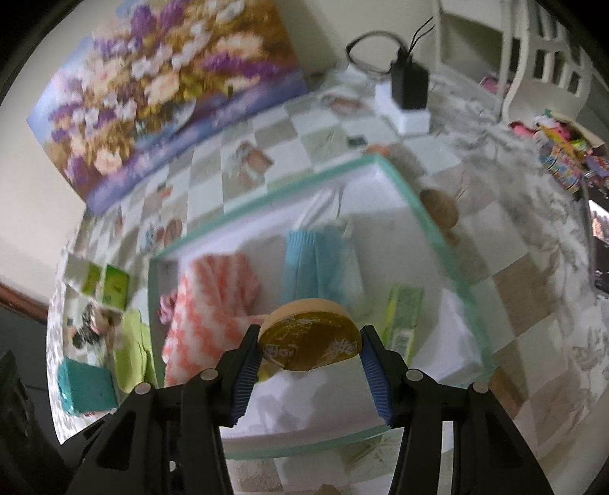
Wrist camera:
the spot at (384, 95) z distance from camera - 266 mm
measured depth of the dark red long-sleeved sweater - not in this picture
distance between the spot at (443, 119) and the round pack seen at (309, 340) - 367 mm
